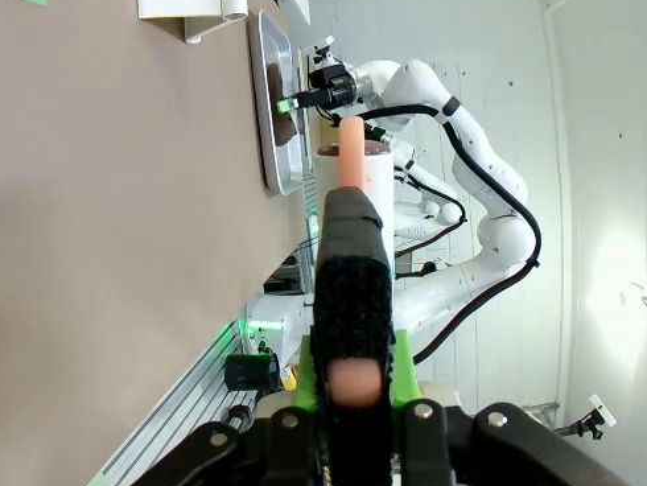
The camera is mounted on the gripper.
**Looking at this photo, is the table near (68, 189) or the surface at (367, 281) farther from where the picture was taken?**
The table near (68, 189)

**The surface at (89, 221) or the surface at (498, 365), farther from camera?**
The surface at (498, 365)

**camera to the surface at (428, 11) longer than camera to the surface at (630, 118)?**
Yes

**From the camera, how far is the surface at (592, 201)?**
Approximately 3.4 meters

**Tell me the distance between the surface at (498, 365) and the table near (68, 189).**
Approximately 4.5 meters

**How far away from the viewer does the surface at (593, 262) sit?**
Approximately 3.5 meters

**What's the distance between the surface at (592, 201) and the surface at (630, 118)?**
Approximately 0.9 meters

